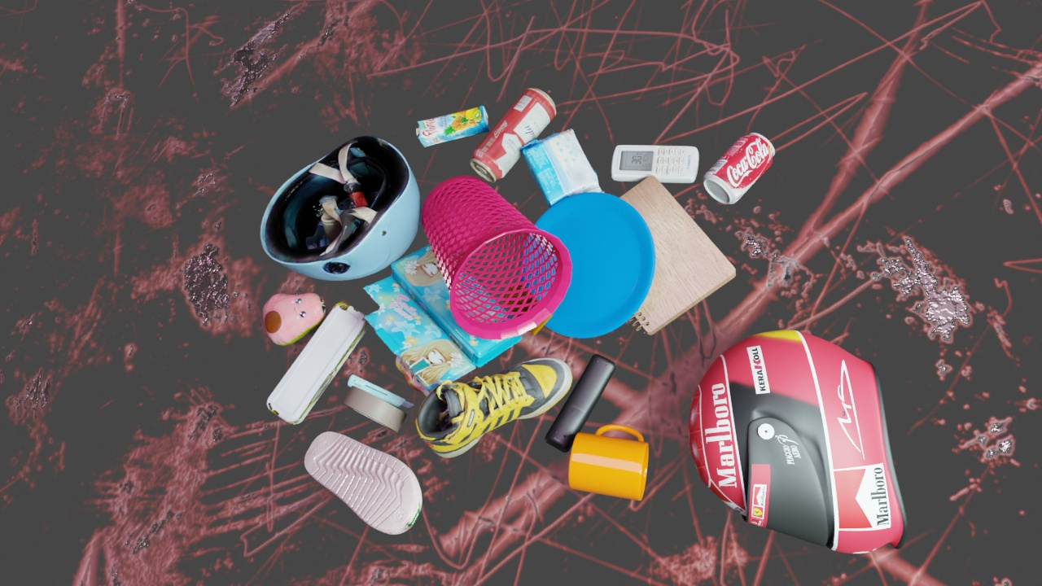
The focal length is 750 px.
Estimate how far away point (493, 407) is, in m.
1.024
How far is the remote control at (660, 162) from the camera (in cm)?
120.6
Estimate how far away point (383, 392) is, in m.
1.159
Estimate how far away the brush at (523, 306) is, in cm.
116.8
